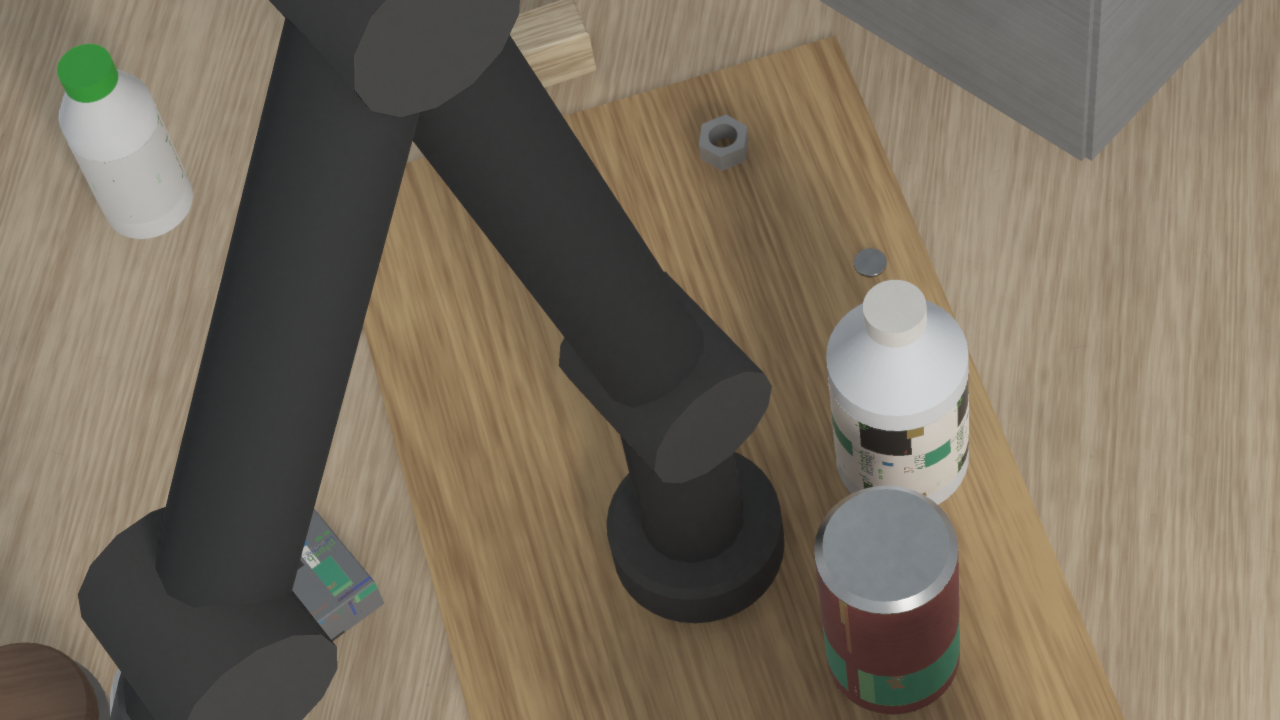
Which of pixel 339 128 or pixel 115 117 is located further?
pixel 115 117

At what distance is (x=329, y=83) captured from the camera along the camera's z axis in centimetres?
86.2

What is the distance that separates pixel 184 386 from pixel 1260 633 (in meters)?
0.588

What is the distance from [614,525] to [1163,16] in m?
0.409

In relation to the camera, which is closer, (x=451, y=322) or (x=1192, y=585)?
(x=1192, y=585)

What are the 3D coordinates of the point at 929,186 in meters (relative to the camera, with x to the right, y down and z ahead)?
(0.161, -0.096, 1.441)

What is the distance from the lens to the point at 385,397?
4.614 ft

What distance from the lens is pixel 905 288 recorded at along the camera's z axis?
1.234 metres

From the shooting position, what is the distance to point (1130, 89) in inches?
56.02

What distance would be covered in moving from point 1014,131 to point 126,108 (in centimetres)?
49.0

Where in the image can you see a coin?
(870, 262)

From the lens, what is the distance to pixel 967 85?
4.815ft

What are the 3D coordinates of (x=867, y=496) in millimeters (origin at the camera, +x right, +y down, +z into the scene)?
(106, 63, 1204)

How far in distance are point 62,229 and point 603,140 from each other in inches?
12.43

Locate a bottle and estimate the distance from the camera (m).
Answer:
[899,394], 1.245 m

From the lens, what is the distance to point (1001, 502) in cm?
133.2

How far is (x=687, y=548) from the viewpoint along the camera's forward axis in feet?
4.203

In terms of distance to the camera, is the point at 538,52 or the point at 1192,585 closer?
the point at 1192,585

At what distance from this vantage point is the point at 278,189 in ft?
2.884
